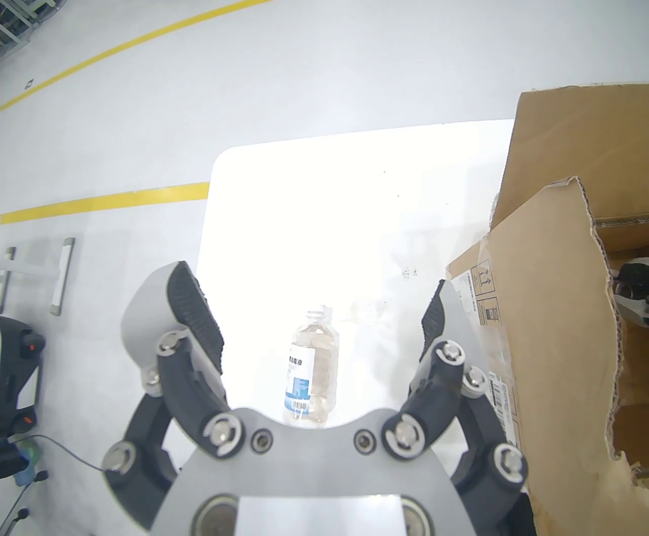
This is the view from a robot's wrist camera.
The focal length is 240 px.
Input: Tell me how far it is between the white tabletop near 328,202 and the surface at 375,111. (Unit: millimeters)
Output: 999 mm
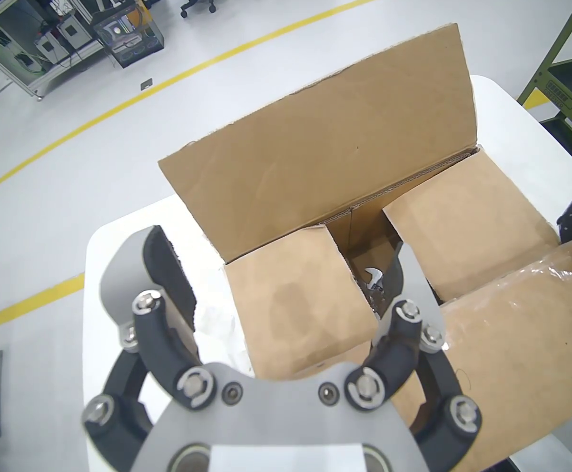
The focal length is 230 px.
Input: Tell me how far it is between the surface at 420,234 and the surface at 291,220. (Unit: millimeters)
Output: 138 mm
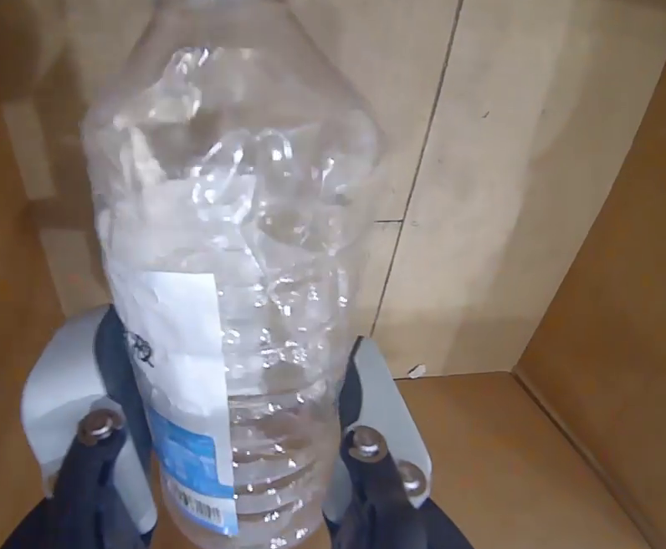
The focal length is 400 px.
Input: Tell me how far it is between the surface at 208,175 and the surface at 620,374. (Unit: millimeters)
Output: 250 mm
